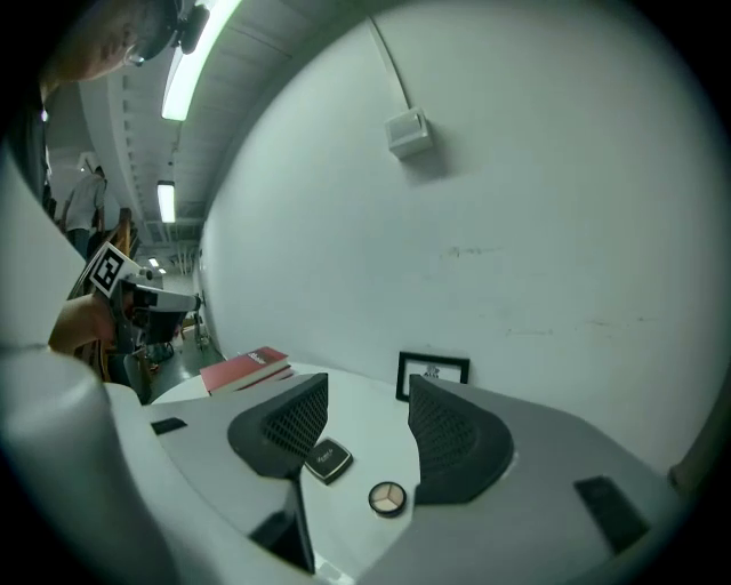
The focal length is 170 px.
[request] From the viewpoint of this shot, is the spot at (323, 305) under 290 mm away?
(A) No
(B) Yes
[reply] A
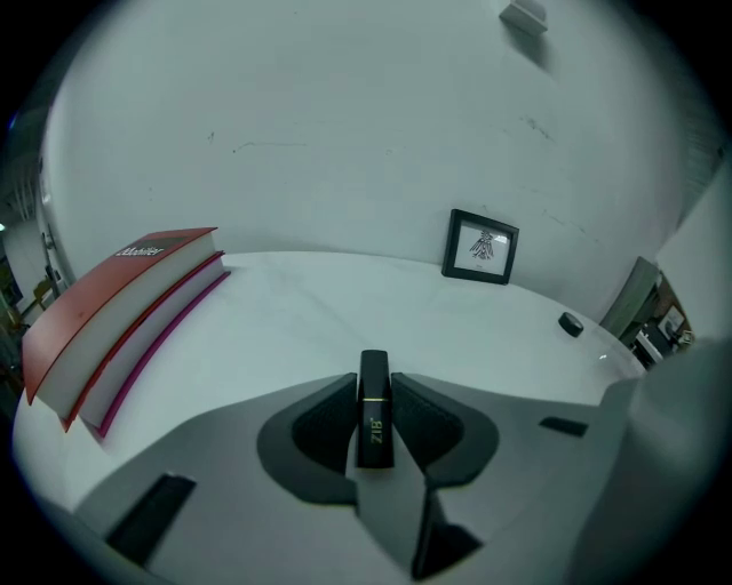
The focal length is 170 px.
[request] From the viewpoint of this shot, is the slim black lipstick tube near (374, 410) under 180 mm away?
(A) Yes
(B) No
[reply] A
